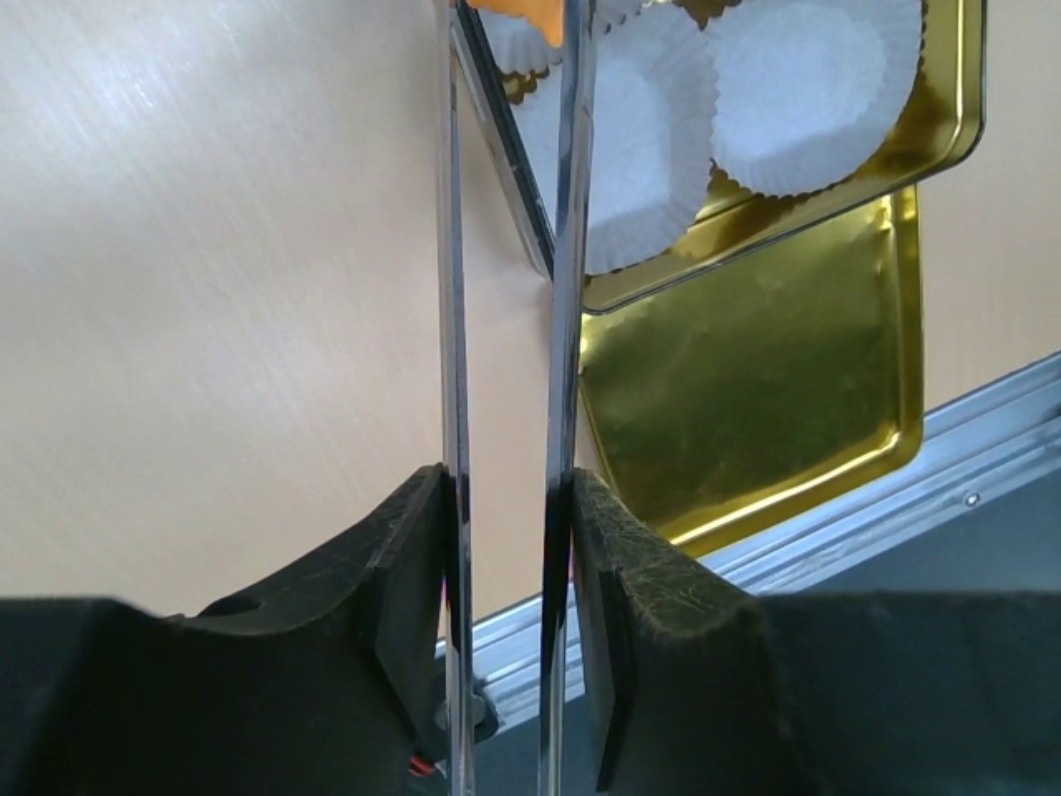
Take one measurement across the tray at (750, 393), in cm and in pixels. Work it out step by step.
Physical span ≈ 18.0 cm
Edge pixels: (599, 451), (921, 325)
Span in pixels = √((921 − 599)² + (451 − 325)²) = 346 px
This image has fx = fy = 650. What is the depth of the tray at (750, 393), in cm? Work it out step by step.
Depth = focal length × physical span ÷ span in pixels = 650 × 18.0 ÷ 346 = 33.8 cm
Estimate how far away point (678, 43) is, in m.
0.227
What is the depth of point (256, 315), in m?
0.256
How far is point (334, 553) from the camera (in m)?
0.093
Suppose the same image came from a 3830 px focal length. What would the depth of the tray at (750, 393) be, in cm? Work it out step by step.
Depth = focal length × physical span ÷ span in pixels = 3830 × 18.0 ÷ 346 = 199.2 cm
